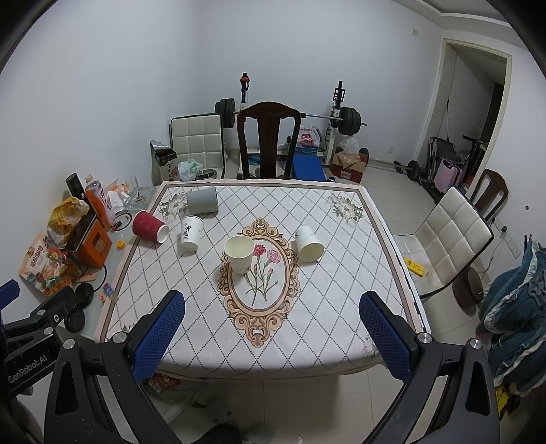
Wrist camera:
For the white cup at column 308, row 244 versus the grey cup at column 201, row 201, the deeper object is the grey cup.
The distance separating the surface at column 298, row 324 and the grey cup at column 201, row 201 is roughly 48 cm.
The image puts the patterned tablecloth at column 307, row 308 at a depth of 50 cm.
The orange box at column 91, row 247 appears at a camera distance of 48 cm.
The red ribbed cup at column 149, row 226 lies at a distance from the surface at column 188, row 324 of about 32 cm.
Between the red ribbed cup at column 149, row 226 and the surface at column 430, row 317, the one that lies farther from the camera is the surface at column 430, row 317.
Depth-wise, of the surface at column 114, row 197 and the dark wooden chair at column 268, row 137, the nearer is the surface at column 114, row 197.
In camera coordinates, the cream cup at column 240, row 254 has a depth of 50 cm.
